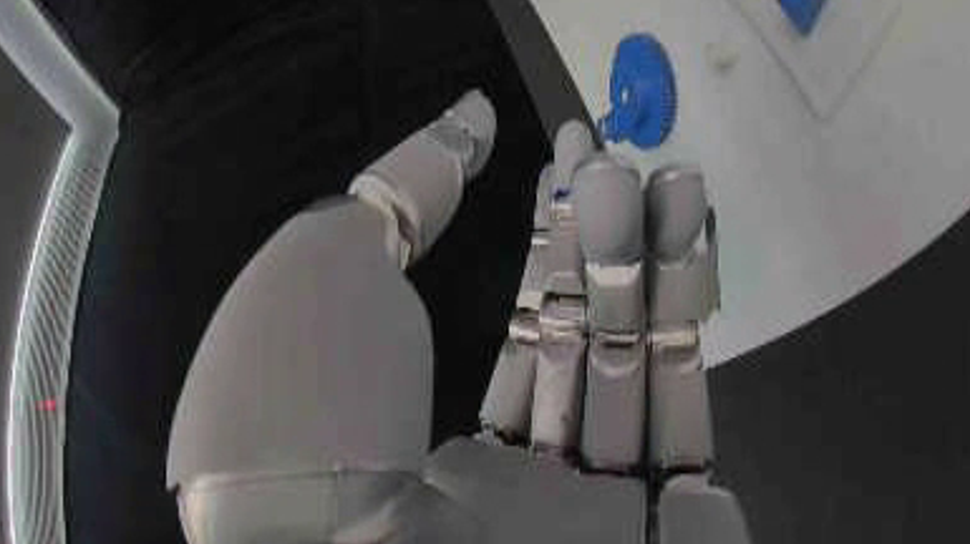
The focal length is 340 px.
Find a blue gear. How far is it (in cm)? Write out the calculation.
Position in the image: (646, 94)
Opposite edges: (634, 146), (653, 36)
Size in pixels = sqrt((653 - 634)^2 + (146 - 36)^2) = 112 px
Physical size ≈ 6.0 cm
Distance = focal length * physical size / size in pixels = 340 * 6.0 / 112 = 18.2 cm
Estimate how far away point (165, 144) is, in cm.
106.8
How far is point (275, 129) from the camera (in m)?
0.958
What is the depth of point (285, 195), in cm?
86.1
